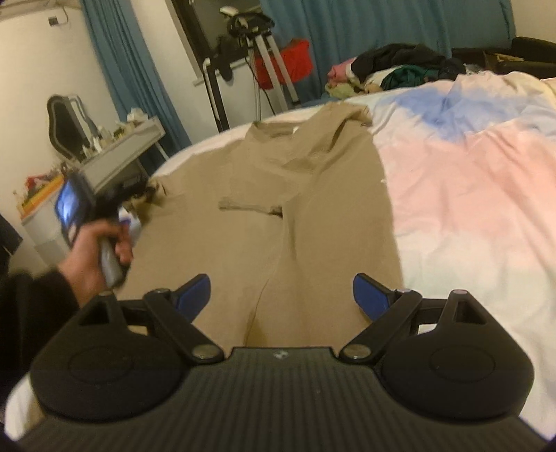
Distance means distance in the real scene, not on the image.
the point at [473, 243] ↔ the point at [426, 389] distance: 18.9 centimeters
the point at [496, 203] camera distance: 19.2 centimeters
the point at [473, 243] distance from lens: 17.7 centimeters
the point at [426, 389] z distance from camera: 4.2 centimeters
the point at [238, 59] distance to camera: 148.6 centimeters
depth to the point at [201, 120]: 180.0 centimeters
